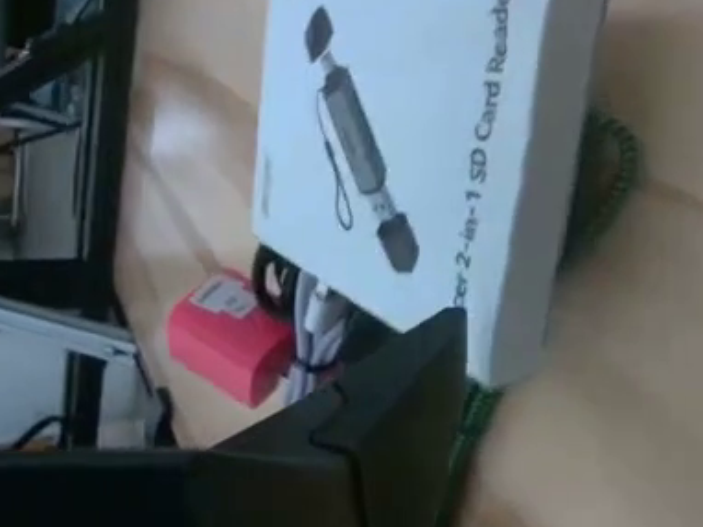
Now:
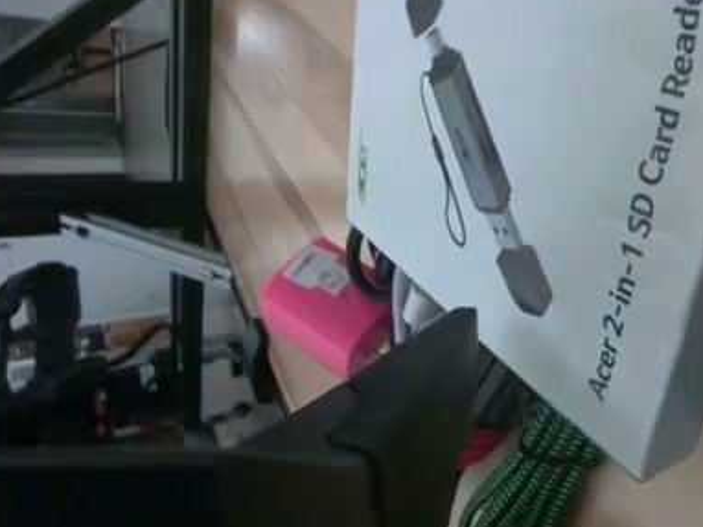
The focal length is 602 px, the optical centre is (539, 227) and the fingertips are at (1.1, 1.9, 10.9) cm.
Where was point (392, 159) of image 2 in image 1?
[294, 170]
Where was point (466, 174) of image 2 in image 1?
[352, 164]
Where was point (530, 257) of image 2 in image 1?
[402, 222]
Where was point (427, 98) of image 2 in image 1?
[321, 109]
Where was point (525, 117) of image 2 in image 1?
[395, 109]
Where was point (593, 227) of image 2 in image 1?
[445, 184]
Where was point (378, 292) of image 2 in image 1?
[282, 312]
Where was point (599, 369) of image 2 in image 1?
[454, 300]
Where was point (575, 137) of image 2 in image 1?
[430, 117]
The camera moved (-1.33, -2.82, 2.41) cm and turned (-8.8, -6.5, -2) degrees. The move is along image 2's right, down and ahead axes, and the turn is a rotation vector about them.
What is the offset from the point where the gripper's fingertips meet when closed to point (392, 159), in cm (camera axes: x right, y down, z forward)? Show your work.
Match in image 1: (294, 170)
Lens distortion: small
With the camera's turn undone = (294, 170) rotated by (8.8, 6.5, 2) degrees = (369, 71)
Disparity in y = 71 - 159 = -88 px
Pixels from centre = 71 - 227 = -156 px
Depth = (focal length * move down - pixels from centre * move ahead) / disparity = (602 * (-2.82) - (-156) * 2.41) / (-88) = (-1697.64 - (-375.96)) / (-88) = -1321.68 / (-88) = 15.0 cm
Right of the camera = (x - centre x) * depth / focal length = (392 - 539) * 15.0 / 602 = -3.7 cm
Down from the camera = (y - centre y) * depth / focal length = (159 - 227) * 15.0 / 602 = -1.7 cm
From the fingertips = (right, down, depth) - fingertips = (-3.7, -1.7, 15.0) - (1.1, 1.9, 10.9) = (-4.8, -3.6, 4.1) cm
Between the fingers? no
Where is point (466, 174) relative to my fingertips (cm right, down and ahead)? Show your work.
Match in image 1: (352, 164)
Lens distortion: small
With the camera's turn undone = (352, 164) rotated by (8.8, 6.5, 2) degrees = (424, 66)
Disparity in y = 66 - 174 = -108 px
Pixels from centre = 66 - 227 = -161 px
Depth = (focal length * move down - pixels from centre * move ahead) / disparity = (602 * (-2.82) - (-161) * 2.41) / (-108) = (-1697.64 - (-388.01)) / (-108) = -1309.63 / (-108) = 12.1 cm
Right of the camera = (x - centre x) * depth / focal length = (466 - 539) * 12.1 / 602 = -1.5 cm
Down from the camera = (y - centre y) * depth / focal length = (174 - 227) * 12.1 / 602 = -1.1 cm
From the fingertips = (right, down, depth) - fingertips = (-1.5, -1.1, 12.1) - (1.1, 1.9, 10.9) = (-2.6, -3.0, 1.2) cm
Between the fingers? no
